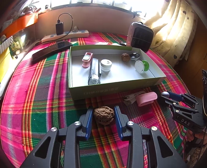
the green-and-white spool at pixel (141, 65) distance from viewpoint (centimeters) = 19
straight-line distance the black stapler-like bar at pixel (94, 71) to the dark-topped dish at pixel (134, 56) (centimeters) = 17
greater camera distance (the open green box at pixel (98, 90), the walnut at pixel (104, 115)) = open green box
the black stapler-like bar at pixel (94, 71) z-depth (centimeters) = 14
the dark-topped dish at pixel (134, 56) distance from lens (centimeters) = 24
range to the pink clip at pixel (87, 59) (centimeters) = 17
